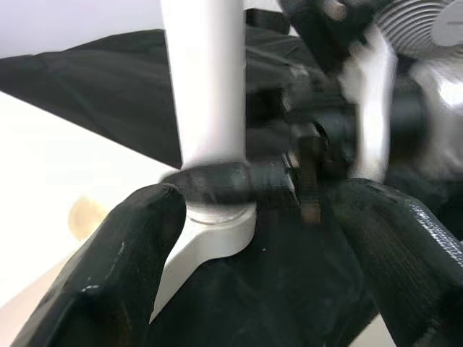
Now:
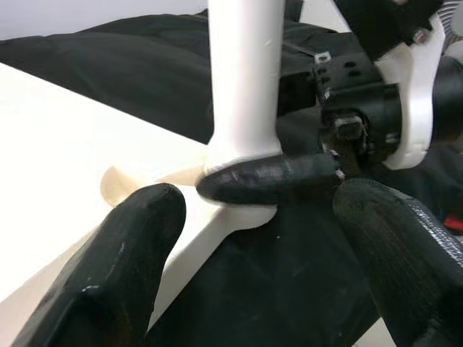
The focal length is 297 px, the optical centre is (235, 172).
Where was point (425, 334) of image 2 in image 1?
on the gripper
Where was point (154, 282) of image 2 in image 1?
on the gripper
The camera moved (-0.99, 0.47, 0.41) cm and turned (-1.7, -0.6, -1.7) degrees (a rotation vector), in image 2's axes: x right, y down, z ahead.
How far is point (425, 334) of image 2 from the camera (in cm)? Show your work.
In image 1: it moves with the camera, so can't triangulate
Depth by eye ≈ 6.0 cm
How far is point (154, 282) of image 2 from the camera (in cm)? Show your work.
In image 1: it moves with the camera, so can't triangulate
Depth by eye ≈ 7.2 cm
